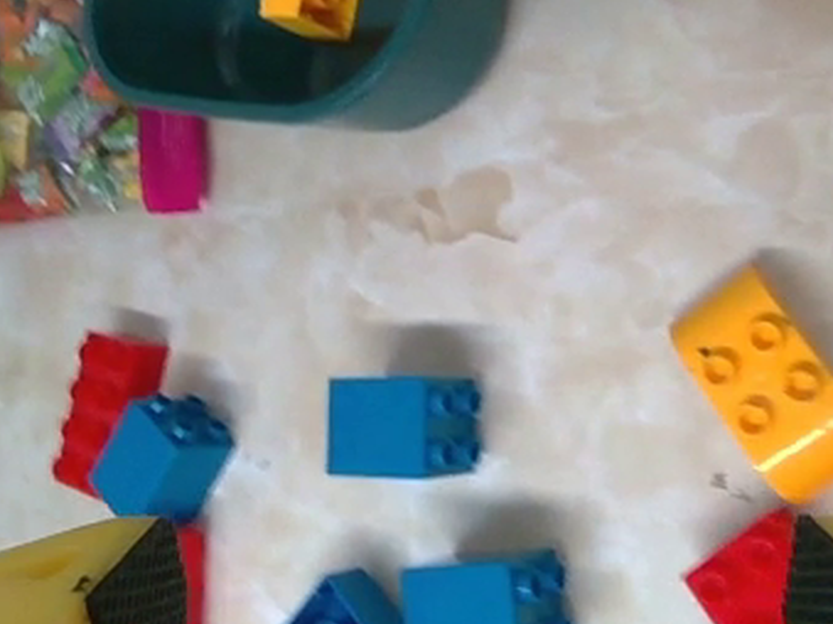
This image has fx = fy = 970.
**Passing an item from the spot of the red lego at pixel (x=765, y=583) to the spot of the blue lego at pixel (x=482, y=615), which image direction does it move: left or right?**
Left.

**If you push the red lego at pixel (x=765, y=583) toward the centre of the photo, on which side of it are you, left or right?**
Right.

